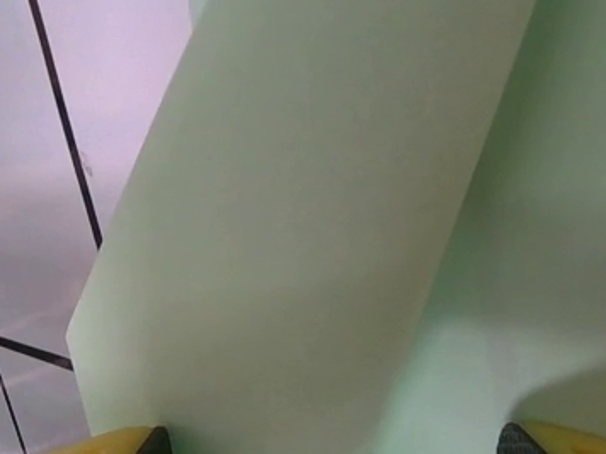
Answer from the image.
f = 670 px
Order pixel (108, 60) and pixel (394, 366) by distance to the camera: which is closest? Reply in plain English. Of pixel (394, 366) and pixel (108, 60), the one nearer the lens is pixel (394, 366).
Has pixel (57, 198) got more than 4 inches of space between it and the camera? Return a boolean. True
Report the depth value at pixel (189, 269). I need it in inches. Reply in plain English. From where the picture was taken, pixel (189, 269) is about 3.9 inches away.
